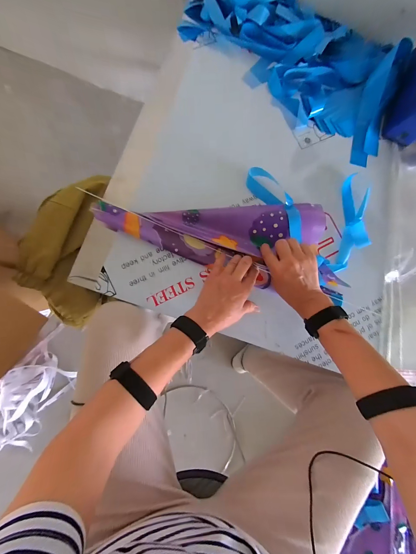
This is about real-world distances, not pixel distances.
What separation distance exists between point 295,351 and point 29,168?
1.380 m

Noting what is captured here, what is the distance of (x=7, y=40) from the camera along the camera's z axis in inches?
40.51

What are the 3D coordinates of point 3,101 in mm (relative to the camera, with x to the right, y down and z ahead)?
(-897, -771, 1016)

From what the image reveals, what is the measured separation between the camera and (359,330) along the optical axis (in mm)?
477

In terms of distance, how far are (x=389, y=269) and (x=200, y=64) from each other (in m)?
0.612

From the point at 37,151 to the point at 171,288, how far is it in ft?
3.883

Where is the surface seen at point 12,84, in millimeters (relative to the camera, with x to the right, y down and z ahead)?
(-859, -847, 1017)

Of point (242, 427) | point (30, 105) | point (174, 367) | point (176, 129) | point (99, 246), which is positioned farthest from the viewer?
point (30, 105)

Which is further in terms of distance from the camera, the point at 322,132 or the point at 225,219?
the point at 322,132

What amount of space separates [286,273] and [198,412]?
27.24 inches

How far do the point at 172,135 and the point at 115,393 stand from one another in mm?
493

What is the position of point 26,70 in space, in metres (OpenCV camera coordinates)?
(-0.814, -0.926, 1.036)

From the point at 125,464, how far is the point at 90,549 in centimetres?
9.1

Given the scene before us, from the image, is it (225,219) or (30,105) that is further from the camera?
(30,105)

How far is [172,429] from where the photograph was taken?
2.704 ft

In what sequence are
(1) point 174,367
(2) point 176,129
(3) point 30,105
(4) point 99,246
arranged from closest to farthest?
(1) point 174,367 → (4) point 99,246 → (2) point 176,129 → (3) point 30,105

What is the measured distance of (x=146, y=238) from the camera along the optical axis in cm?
44.7

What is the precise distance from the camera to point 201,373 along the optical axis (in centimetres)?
90.0

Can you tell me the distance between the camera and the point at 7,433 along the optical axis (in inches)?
29.17

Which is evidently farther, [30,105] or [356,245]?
[30,105]

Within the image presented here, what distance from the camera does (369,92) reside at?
0.524 meters

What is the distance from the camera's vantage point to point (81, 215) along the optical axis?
0.506 meters

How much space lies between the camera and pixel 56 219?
19.17 inches
